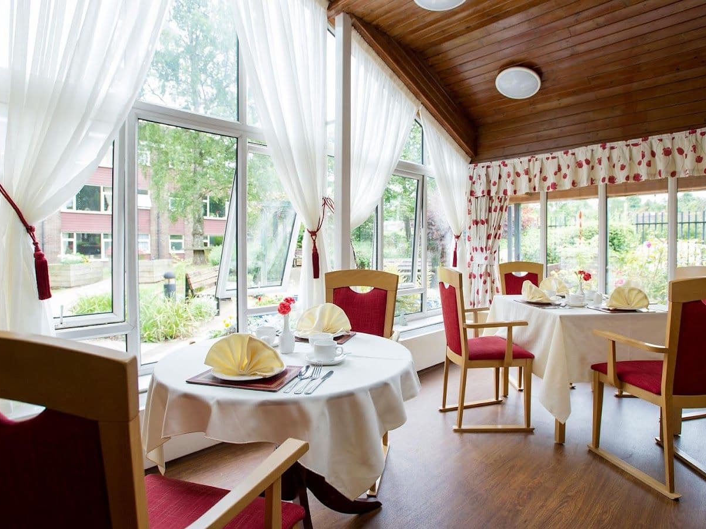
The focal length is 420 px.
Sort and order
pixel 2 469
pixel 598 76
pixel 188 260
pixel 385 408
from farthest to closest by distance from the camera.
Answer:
1. pixel 598 76
2. pixel 188 260
3. pixel 385 408
4. pixel 2 469

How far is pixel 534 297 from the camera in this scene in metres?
3.05

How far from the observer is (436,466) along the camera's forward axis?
235cm

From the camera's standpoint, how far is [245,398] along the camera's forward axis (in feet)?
4.27

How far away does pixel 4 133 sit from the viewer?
6.60ft

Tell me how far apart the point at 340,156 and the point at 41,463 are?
2.92 meters

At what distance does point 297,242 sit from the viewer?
3404mm

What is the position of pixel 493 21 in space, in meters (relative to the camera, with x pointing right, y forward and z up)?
(1.20, 3.52, 2.07)

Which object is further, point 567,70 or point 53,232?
point 567,70

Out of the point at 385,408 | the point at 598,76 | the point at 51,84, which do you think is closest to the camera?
the point at 385,408

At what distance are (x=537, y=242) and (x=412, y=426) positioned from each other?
289cm

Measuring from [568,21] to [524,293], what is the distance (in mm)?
2298

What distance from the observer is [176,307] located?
110 inches

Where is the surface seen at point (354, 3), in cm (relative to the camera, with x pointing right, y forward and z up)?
(1, 324, 202)

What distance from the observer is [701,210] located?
3.70 meters

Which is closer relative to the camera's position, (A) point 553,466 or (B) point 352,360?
(B) point 352,360

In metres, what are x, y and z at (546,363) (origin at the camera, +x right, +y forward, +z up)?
(1.26, 2.68, -0.64)

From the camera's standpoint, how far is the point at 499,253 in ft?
16.5

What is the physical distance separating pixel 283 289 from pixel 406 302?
65.5 inches

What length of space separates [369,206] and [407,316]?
1.44m

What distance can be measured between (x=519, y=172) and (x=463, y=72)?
49.3 inches

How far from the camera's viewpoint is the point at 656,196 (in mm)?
3908

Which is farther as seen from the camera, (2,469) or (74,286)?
(74,286)
